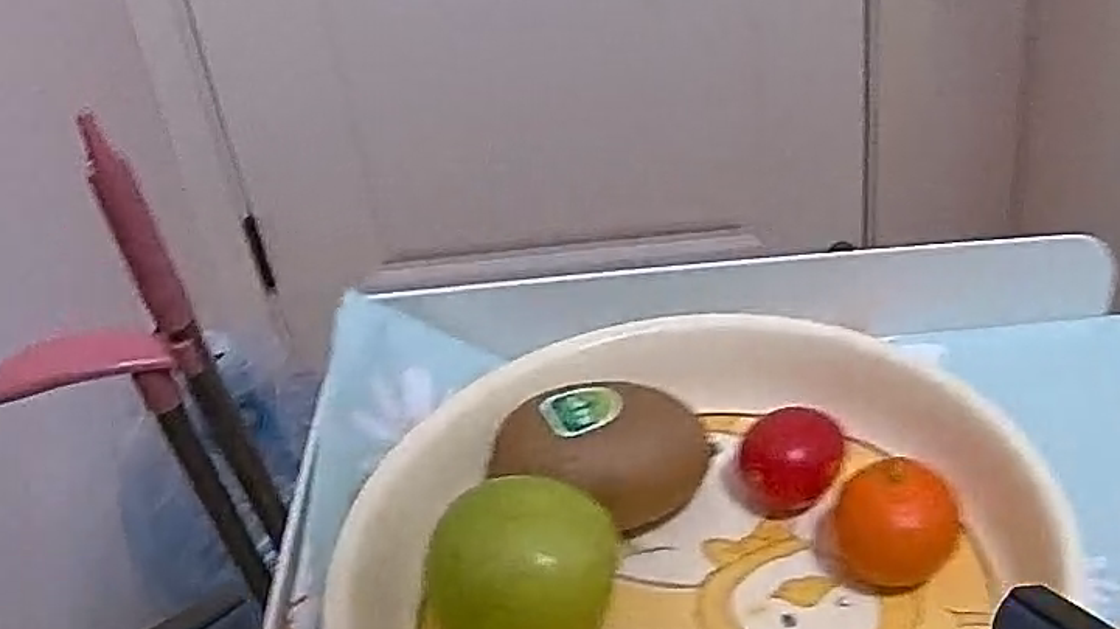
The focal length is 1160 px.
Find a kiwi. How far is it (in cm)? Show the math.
Location: (628, 444)
Edge pixels: (516, 407), (698, 486)
Span in pixels = sqrt((698 - 516)^2 + (486 - 407)^2) = 198 px
True span ≈ 5.8 cm
Distance from the camera = focal length * true span / span in pixels = 1160 * 5.8 / 198 = 34.0 cm
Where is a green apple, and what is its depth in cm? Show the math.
Location: (525, 556)
Edge pixels: (427, 554), (608, 599)
Span in pixels = sqrt((608 - 427)^2 + (599 - 554)^2) = 187 px
True span ≈ 4.7 cm
Distance from the camera = focal length * true span / span in pixels = 1160 * 4.7 / 187 = 29.2 cm
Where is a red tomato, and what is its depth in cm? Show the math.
Location: (793, 452)
Edge pixels: (751, 496), (829, 418)
Span in pixels = sqrt((829 - 751)^2 + (496 - 418)^2) = 110 px
True span ≈ 3.3 cm
Distance from the camera = focal length * true span / span in pixels = 1160 * 3.3 / 110 = 34.8 cm
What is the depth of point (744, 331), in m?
0.370
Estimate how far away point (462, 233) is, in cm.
142.1
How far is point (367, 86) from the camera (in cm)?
128.8
